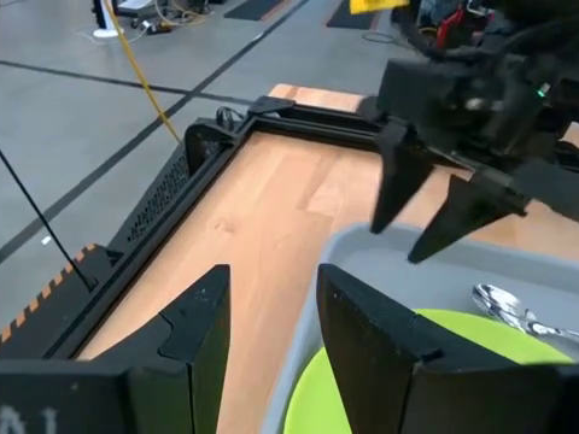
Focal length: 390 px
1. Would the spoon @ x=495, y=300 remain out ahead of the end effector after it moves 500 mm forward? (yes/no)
No.
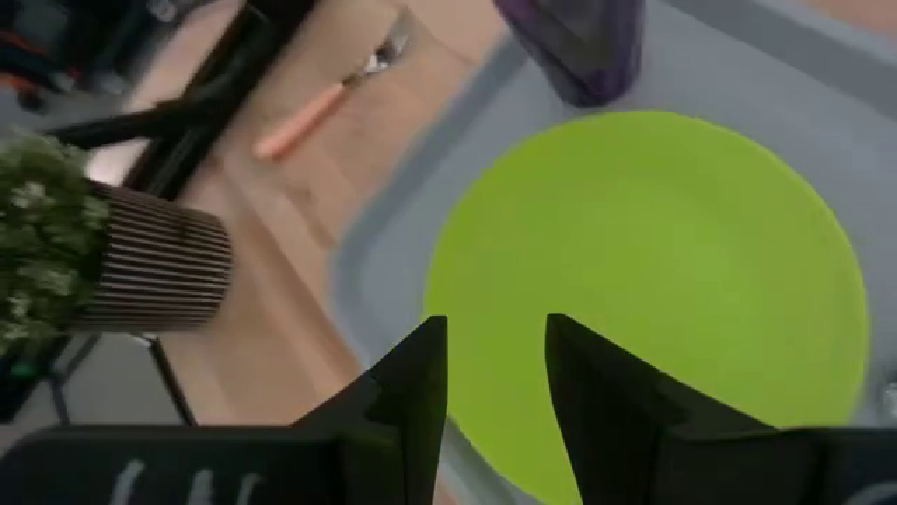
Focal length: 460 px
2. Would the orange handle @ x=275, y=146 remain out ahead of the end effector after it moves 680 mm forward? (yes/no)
No.
